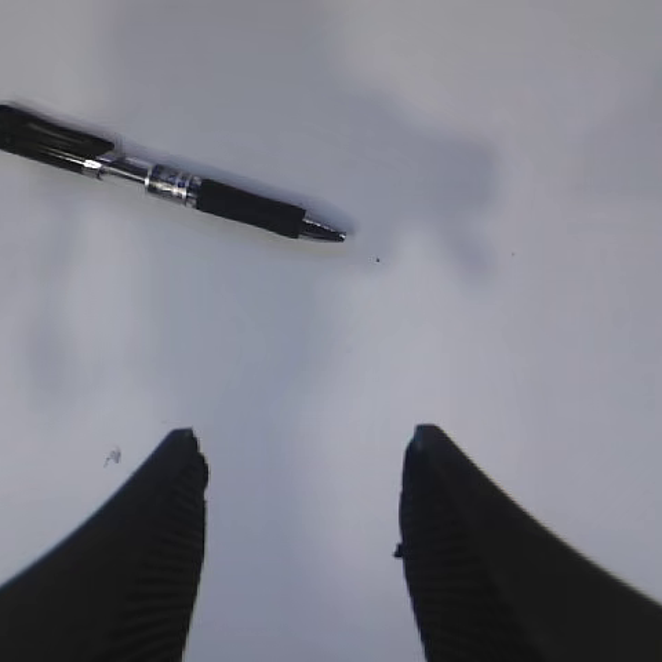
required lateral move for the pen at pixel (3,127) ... left
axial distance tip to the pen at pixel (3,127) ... 0.15 m
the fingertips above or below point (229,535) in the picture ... above
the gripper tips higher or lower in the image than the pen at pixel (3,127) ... lower
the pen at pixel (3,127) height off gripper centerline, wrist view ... 0.03 m up
